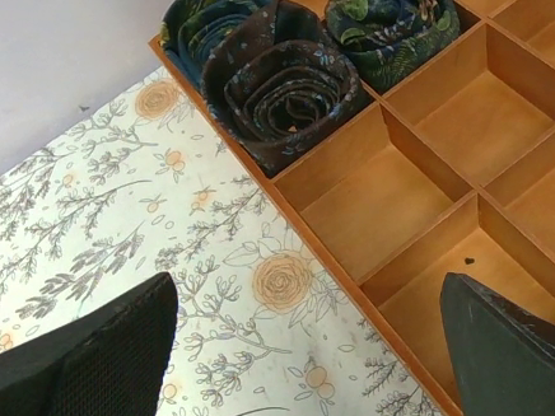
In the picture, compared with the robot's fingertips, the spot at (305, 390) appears lower.
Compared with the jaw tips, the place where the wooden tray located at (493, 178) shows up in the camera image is higher.
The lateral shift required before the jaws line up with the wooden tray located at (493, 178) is 97 mm to the right.
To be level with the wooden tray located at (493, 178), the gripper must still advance 125 mm.
